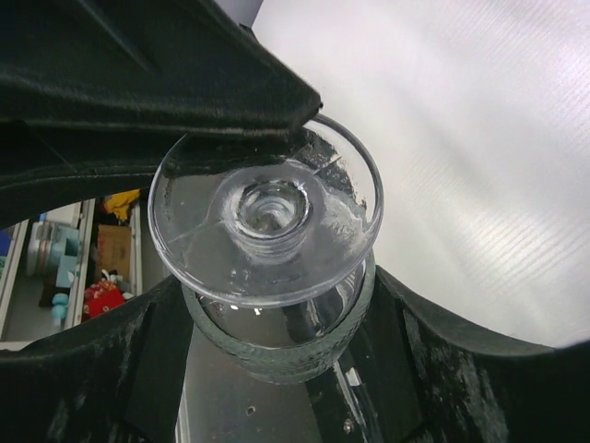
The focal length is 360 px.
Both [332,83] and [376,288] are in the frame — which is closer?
[376,288]

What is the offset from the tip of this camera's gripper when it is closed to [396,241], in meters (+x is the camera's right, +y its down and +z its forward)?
(0.091, -0.004, 0.162)

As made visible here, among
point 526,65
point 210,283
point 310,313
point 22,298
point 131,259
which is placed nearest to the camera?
point 210,283

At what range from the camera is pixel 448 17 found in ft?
0.968

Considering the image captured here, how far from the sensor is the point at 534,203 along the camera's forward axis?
0.730ft

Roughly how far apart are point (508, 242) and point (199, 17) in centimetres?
22.8

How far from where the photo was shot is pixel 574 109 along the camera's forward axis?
0.211m

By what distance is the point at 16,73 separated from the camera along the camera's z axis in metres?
0.070

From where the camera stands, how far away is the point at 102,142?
0.097 metres

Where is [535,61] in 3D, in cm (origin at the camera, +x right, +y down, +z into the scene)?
(15.5, -10.6, 23.3)

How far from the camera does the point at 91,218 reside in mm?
2463

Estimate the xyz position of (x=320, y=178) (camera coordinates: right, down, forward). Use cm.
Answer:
(0.5, -1.1, 8.7)

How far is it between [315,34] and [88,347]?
0.484 metres

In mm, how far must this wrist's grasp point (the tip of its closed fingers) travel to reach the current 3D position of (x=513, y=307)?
164

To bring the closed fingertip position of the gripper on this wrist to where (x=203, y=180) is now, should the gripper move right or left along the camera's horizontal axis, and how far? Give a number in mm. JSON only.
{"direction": "left", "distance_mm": 17}

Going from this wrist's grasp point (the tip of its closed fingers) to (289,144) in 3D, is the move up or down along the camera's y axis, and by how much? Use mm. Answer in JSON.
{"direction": "up", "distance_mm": 40}

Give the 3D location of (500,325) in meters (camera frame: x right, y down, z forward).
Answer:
(0.130, 0.065, 0.230)

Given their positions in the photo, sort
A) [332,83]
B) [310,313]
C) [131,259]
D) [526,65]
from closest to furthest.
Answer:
[310,313]
[526,65]
[332,83]
[131,259]

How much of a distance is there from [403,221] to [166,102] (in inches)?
10.31

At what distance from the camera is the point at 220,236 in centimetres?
7.9

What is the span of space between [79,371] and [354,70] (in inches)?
15.43

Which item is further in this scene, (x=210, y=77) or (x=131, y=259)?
(x=131, y=259)

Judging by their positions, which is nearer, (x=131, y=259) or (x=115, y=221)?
(x=131, y=259)

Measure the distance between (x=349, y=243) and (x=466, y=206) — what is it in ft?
0.703

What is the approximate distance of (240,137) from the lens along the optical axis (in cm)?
8.7

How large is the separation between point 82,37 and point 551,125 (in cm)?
24.9

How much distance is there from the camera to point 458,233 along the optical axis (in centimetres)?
26.4
